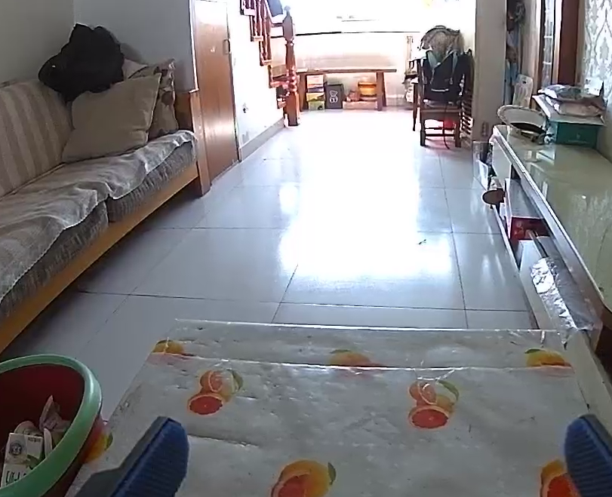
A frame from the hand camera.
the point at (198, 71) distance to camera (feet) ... 8
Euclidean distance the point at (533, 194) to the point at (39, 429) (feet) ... 4
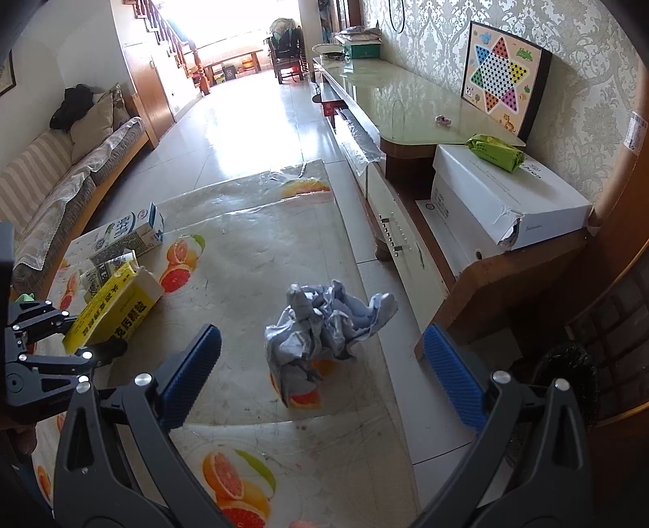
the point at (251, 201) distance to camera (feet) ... 1
